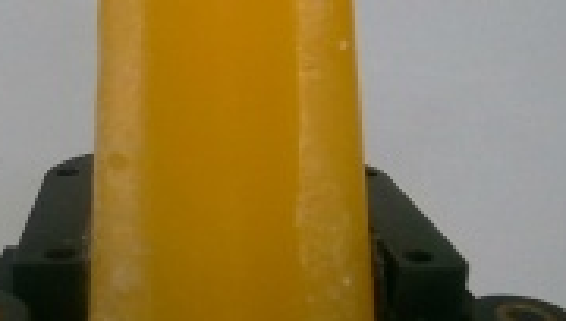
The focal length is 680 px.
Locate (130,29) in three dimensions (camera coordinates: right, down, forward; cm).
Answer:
(-2.0, -1.7, 8.8)

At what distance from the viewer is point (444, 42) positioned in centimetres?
23.8

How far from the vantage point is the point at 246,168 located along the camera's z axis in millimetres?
83

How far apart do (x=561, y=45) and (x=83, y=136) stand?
0.521 ft

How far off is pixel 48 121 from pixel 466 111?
0.13 metres

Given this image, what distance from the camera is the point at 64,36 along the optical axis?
212 mm

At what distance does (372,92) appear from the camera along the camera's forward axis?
0.740ft

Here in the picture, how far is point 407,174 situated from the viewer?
217 mm

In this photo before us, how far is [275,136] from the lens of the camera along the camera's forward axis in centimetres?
8.5

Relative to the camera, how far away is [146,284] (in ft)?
0.25

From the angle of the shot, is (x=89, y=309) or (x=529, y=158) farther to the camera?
(x=529, y=158)

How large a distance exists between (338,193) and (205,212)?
1.6 centimetres

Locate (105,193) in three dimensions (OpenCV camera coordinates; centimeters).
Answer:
(-2.1, 0.4, 8.0)

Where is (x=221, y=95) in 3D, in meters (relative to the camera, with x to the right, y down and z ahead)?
(-0.008, -0.008, 0.086)

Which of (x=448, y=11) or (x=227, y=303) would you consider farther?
(x=448, y=11)

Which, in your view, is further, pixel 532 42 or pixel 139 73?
pixel 532 42

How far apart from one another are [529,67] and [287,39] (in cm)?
16.9

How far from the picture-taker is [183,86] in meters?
0.09

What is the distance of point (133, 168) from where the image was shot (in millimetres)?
81
